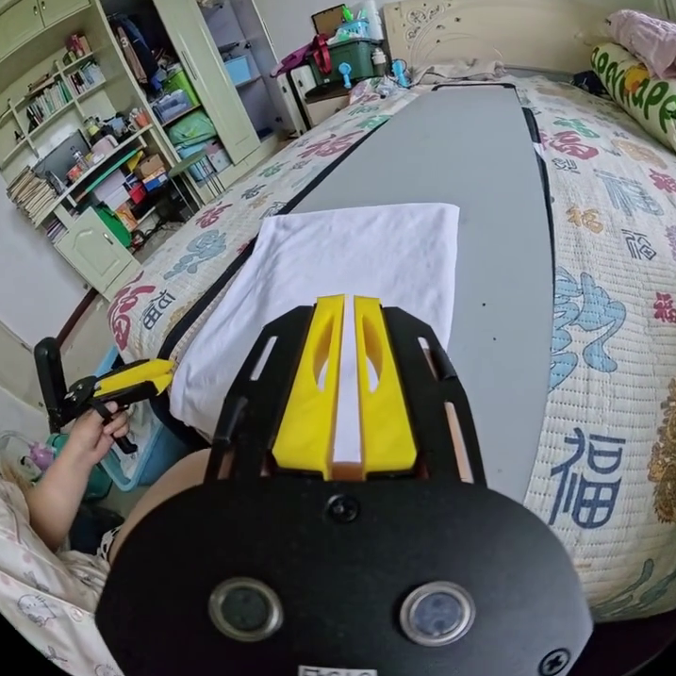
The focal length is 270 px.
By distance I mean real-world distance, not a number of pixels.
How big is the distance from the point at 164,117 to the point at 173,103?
265mm

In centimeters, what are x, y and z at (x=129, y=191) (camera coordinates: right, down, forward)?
(-307.5, -201.2, 284.4)

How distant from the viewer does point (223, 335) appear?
0.560 meters

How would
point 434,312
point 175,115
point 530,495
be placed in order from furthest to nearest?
point 175,115 > point 434,312 > point 530,495

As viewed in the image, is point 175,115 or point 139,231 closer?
point 175,115

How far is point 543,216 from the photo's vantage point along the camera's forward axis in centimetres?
48.4

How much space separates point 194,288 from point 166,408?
0.390m

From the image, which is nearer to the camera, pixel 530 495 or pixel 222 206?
pixel 530 495

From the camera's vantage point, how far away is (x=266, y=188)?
1101mm

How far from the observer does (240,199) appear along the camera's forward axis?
112.4cm

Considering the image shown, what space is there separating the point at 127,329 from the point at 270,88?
4533 mm

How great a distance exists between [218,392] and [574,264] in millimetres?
787

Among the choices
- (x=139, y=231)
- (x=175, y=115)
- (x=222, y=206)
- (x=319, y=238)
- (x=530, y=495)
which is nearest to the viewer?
(x=530, y=495)

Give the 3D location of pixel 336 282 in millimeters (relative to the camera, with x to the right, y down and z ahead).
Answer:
(-4, -114, 542)

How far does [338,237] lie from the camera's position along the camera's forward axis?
60.7 centimetres

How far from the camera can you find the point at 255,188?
114.3 centimetres

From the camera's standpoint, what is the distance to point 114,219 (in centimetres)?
276.7

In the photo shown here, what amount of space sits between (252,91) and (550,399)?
5326 millimetres

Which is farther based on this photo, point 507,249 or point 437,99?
point 437,99

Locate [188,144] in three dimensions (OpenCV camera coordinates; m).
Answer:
(-2.216, -2.704, 2.888)

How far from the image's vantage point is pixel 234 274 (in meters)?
0.743

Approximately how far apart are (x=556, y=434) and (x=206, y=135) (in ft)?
15.339

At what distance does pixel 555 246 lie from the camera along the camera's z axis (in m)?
0.452
